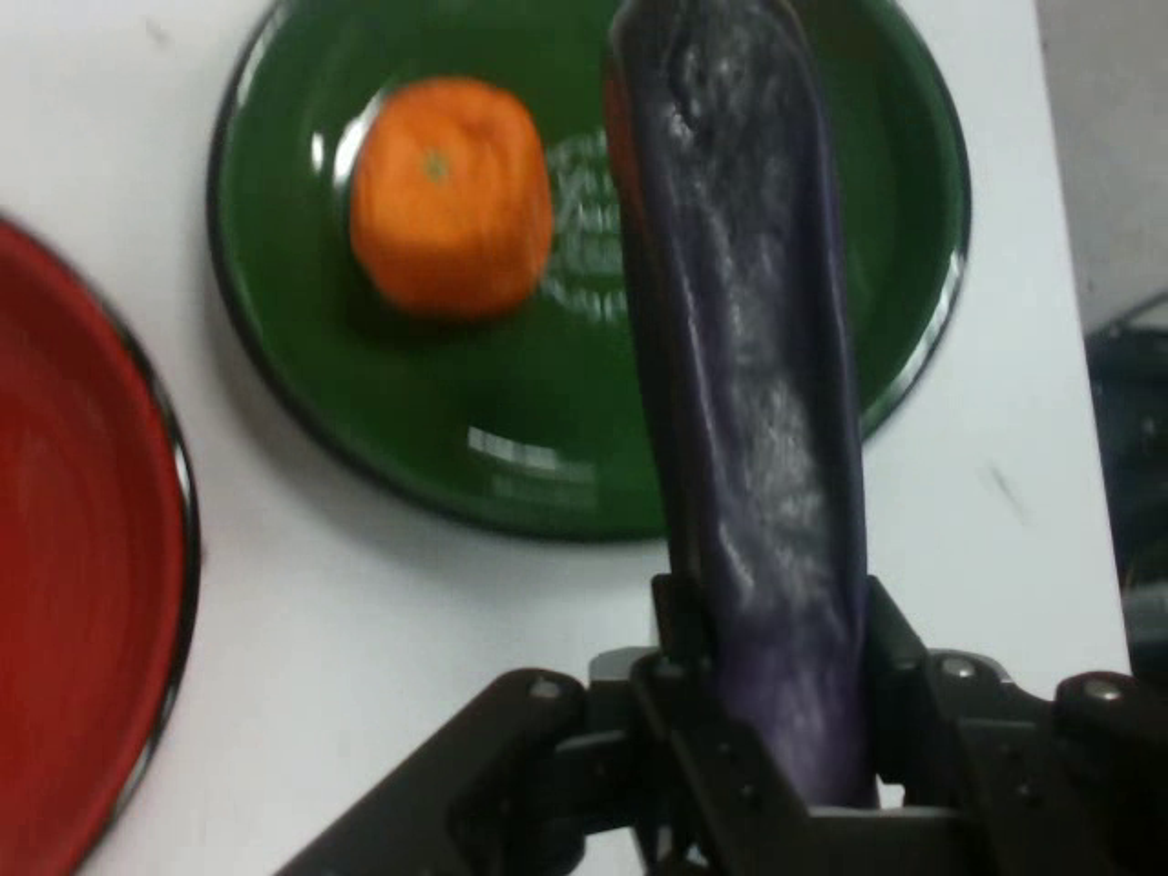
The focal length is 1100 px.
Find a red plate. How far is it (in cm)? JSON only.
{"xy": [72, 568], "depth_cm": 31.9}
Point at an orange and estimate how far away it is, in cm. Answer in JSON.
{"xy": [453, 196], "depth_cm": 31.1}
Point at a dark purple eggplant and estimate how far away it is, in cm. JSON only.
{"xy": [747, 385], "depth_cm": 16.0}
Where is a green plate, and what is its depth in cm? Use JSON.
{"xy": [546, 475], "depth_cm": 33.2}
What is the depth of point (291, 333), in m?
0.324
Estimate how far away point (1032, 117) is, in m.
0.379
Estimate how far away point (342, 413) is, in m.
0.316
